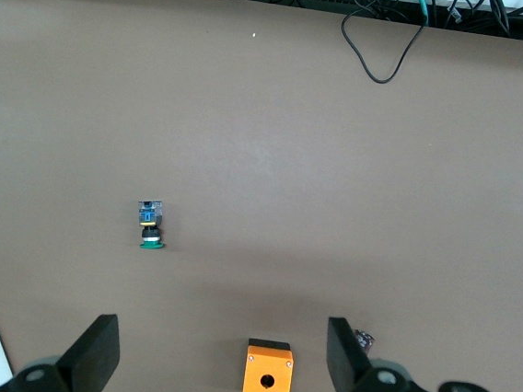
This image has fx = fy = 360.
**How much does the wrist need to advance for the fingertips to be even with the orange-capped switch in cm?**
36.4

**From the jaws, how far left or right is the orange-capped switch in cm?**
right 4.4

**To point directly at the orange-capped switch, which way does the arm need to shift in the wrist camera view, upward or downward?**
down

